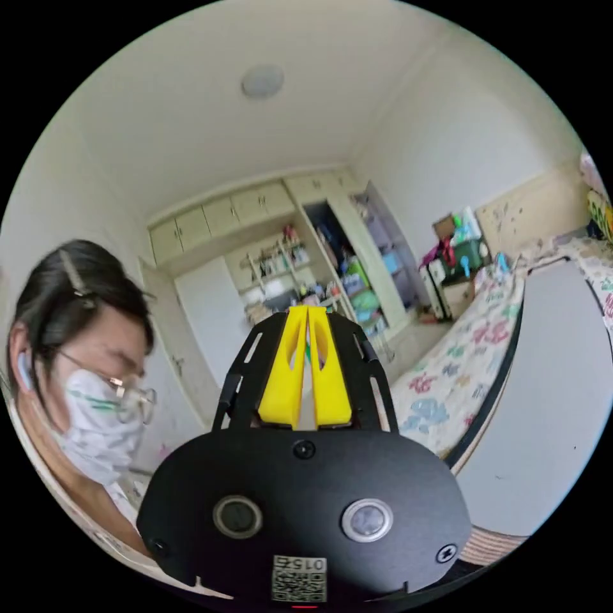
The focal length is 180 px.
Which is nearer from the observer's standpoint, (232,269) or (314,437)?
(314,437)

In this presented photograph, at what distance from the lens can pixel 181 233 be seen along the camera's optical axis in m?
3.025

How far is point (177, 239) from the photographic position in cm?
299.7

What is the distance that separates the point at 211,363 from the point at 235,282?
1.982 m

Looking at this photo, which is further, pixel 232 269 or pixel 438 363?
pixel 232 269

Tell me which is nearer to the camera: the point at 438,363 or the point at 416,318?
the point at 438,363

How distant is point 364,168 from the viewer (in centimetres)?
368.9

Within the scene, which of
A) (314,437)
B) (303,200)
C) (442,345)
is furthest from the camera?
(303,200)

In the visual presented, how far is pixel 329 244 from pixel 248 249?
78.79 inches

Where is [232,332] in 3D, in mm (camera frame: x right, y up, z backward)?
(-1721, -434, -3875)

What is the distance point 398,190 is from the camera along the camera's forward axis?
331.7cm

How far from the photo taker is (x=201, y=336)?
3687 mm

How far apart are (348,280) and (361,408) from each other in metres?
4.170

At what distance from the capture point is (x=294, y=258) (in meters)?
4.324

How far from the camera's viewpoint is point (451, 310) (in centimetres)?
276.2

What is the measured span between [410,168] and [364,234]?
1.930 m

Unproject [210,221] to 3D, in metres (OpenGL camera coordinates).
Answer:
(-2.067, 1.933, -3.220)

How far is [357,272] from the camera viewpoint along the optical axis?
4.100m

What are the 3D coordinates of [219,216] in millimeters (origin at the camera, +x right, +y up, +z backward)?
(-1896, 2076, -3274)

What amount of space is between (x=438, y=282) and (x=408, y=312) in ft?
4.614

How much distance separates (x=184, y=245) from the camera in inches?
120.18

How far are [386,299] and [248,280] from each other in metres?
3.344

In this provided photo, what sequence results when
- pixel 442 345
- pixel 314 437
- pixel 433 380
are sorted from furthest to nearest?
pixel 442 345 → pixel 433 380 → pixel 314 437
